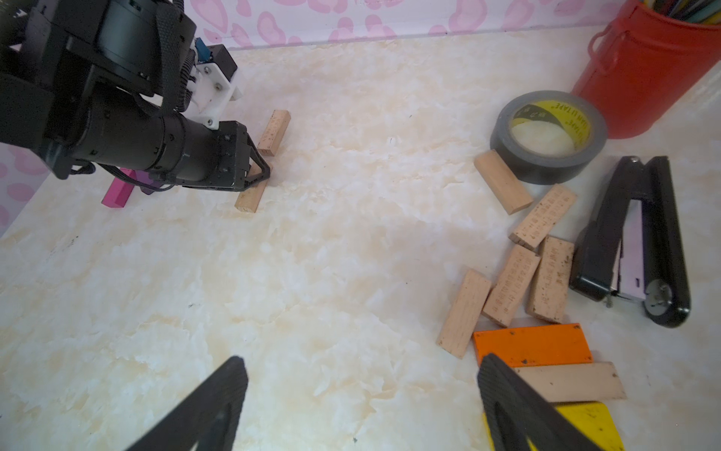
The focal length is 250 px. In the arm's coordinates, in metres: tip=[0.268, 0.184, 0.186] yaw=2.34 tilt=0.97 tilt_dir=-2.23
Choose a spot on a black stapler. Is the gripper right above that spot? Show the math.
Black stapler: pixel (639, 242)
Where the gripper would land: (394, 372)
Offset right in the image ≈ 0.229 m
Offset up in the image ≈ 0.098 m
Image right, in the arm's axes = (cos(yaw), sin(yaw)) = (cos(2.34), sin(2.34)) = (-0.696, 0.718)
Image up, in the arm's axes = (-sin(yaw), cos(yaw)) = (-0.718, -0.696)
Move = offset right × image right + offset up × image up = 0.229 × (-0.696, 0.718) + 0.098 × (-0.718, -0.696) = (-0.230, 0.096) m
Goal = tip + move = (0.268, 0.184) + (-0.230, 0.096) = (0.038, 0.280) m
Length of the move = √((-0.230)² + 0.096²) = 0.249 m
Lined up (within 0.02 m)? 0.249 ≥ 0.02, so no
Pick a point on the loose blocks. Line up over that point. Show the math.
Loose blocks: pixel (510, 285)
Where the gripper would land: (394, 372)
Offset right in the image ≈ 0.118 m
Offset up in the image ≈ 0.071 m
Image right, in the arm's axes = (cos(yaw), sin(yaw)) = (cos(2.34), sin(2.34)) = (-0.696, 0.718)
Image up, in the arm's axes = (-sin(yaw), cos(yaw)) = (-0.718, -0.696)
Move = offset right × image right + offset up × image up = 0.118 × (-0.696, 0.718) + 0.071 × (-0.718, -0.696) = (-0.133, 0.035) m
Goal = tip + move = (0.268, 0.184) + (-0.133, 0.035) = (0.135, 0.219) m
Length of the move = √((-0.133)² + 0.035²) = 0.138 m
Lined up before the move (within 0.02 m)? 0.138 ≥ 0.02, so no
